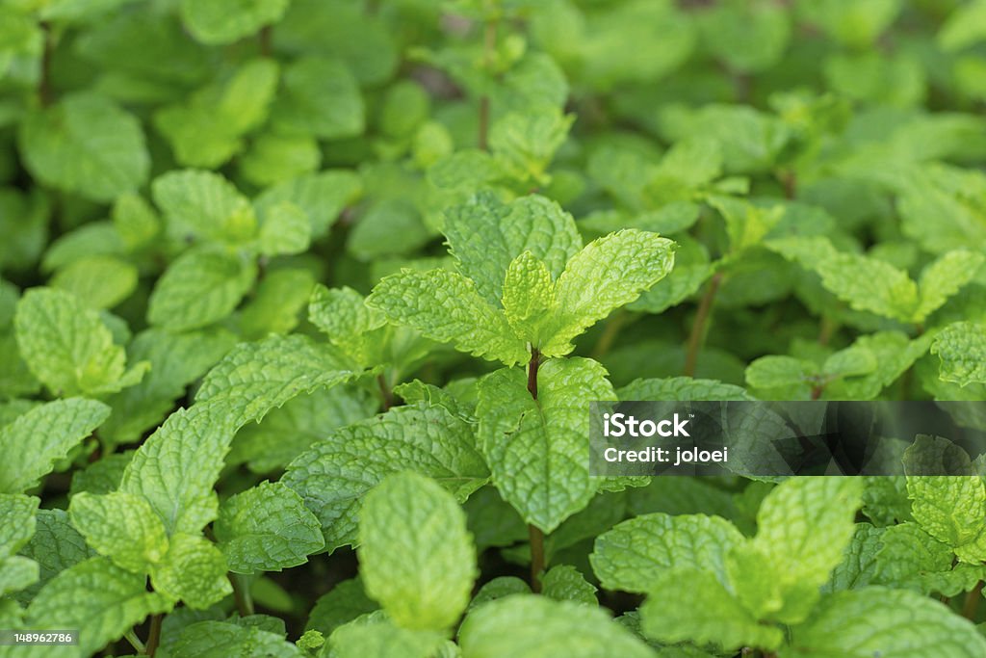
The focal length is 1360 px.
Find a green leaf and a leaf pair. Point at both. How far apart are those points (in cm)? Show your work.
Green leaf: at (379, 459), depth ≈ 26.7 cm
Leaf pair: at (521, 280), depth ≈ 26.0 cm
Gap across the image ≈ 4.4 cm
Depth gap = 26.7 − 26.0 = 0.7 cm
Straight-line distance = √(gap across the image² + depth gap²) = √(4.4² + 0.7²) = 4.5 cm
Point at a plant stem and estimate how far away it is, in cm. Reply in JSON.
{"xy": [533, 529], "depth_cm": 27.7}
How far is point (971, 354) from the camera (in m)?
0.27
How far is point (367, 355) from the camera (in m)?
0.28
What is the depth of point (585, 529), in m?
0.29
